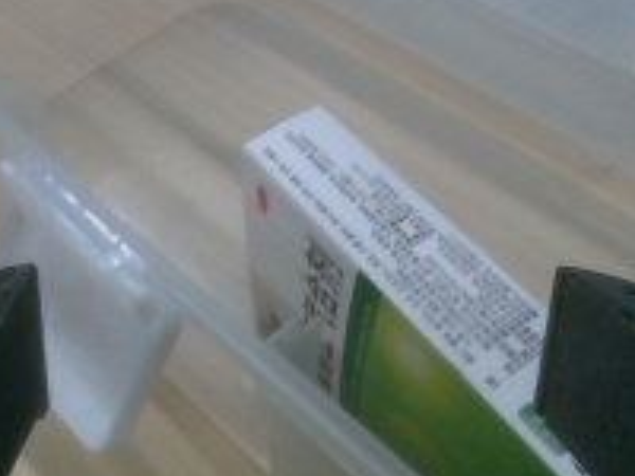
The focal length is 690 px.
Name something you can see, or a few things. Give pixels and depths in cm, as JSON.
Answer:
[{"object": "carton", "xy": [446, 353], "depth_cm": 15.3}, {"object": "box wall", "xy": [192, 306], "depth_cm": 15.6}]

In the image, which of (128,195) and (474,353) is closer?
(474,353)

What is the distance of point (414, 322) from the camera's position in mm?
157

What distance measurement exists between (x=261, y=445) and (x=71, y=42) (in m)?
0.242

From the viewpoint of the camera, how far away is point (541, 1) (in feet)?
1.255

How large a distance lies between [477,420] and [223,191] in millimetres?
176

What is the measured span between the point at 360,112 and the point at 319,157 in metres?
0.154

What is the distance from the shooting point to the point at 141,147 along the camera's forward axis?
0.315 m

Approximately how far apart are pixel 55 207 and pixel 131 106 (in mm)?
171

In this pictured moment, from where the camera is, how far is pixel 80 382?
0.180 meters

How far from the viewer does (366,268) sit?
0.165 meters

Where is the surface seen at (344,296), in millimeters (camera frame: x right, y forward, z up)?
(6, 177, -15)

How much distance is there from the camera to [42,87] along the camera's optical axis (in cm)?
33.7

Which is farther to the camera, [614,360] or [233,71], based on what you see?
[233,71]

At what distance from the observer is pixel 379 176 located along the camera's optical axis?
18.2cm

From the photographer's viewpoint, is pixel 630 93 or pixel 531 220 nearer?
pixel 531 220

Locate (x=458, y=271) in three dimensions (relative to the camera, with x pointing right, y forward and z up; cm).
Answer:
(3.2, 16.4, -0.8)

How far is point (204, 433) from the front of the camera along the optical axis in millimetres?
237
